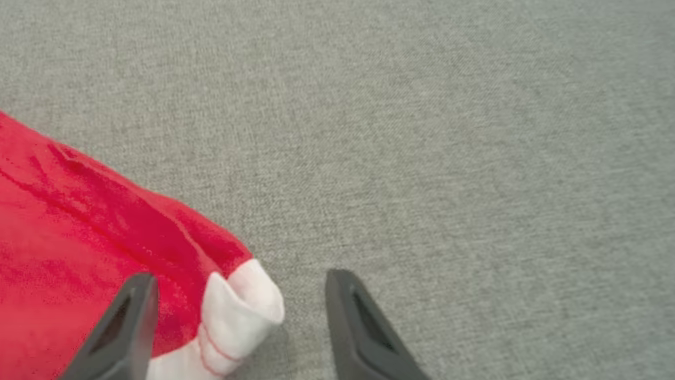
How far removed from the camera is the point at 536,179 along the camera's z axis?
0.163m

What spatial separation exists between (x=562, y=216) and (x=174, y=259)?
108mm

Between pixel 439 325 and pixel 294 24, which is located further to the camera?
pixel 294 24

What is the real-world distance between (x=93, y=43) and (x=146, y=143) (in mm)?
67

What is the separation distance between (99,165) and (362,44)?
0.111 m

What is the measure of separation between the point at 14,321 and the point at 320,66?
0.134 m

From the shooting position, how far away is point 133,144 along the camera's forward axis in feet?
0.497

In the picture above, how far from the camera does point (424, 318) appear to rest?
0.127 m

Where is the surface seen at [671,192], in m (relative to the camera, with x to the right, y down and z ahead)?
(0.094, 0.002, 0.166)

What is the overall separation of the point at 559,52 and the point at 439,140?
71 mm

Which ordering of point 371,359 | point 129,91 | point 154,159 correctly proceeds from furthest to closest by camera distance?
point 129,91 > point 154,159 > point 371,359

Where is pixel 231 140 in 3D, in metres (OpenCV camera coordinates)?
(-0.034, -0.016, 0.158)

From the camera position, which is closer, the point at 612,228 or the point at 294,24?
the point at 612,228

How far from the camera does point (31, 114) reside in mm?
156

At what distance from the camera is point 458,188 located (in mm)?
156

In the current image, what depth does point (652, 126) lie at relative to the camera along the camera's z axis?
18.5 centimetres

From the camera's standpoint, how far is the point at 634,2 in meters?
0.239

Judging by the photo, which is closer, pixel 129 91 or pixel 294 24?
pixel 129 91

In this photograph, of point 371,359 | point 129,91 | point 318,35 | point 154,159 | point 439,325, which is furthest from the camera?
point 318,35

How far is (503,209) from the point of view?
0.153 m

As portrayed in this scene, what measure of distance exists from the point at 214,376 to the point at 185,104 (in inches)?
3.88

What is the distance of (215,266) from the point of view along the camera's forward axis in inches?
4.62

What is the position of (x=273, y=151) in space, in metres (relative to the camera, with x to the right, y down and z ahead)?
(-0.020, -0.012, 0.157)
